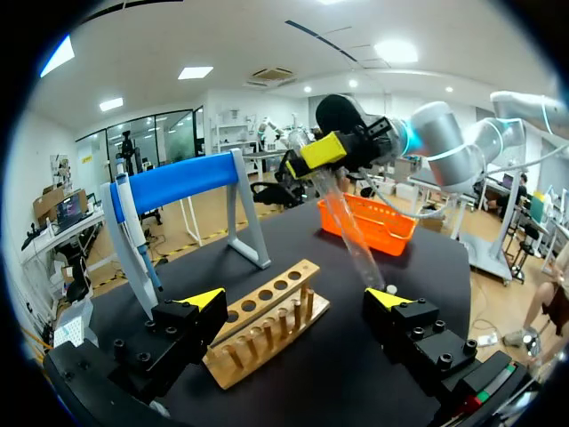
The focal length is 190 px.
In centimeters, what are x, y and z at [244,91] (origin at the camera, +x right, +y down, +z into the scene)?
(-136.8, -359.9, 411.6)

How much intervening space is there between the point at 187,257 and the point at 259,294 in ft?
1.08

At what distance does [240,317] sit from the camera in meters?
0.22

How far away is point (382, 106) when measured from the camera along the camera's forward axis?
13.411 feet

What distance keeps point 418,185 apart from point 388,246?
1353 mm

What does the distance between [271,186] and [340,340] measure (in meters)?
1.59

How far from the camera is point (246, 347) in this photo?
24.0 centimetres

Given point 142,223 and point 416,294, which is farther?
point 142,223

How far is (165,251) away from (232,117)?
377.7 cm

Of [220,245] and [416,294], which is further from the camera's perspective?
[220,245]

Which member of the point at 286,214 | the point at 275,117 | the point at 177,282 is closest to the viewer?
the point at 177,282

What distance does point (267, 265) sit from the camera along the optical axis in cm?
44.4

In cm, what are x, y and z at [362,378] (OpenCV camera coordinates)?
(10.1, 23.0, 19.4)

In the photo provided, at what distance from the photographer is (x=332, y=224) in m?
0.57

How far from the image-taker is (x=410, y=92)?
3290 mm

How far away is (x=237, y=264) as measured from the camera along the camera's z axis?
0.45m

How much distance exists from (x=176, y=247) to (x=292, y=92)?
5437mm

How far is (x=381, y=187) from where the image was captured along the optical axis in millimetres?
3351

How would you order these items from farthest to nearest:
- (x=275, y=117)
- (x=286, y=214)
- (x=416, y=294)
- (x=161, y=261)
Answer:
(x=275, y=117) → (x=161, y=261) → (x=286, y=214) → (x=416, y=294)

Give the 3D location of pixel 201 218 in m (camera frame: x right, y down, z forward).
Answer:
(-1.389, -0.067, 2.594)

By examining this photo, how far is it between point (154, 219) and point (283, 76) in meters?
4.09

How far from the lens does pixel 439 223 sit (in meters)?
1.70

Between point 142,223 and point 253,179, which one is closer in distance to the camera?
point 142,223
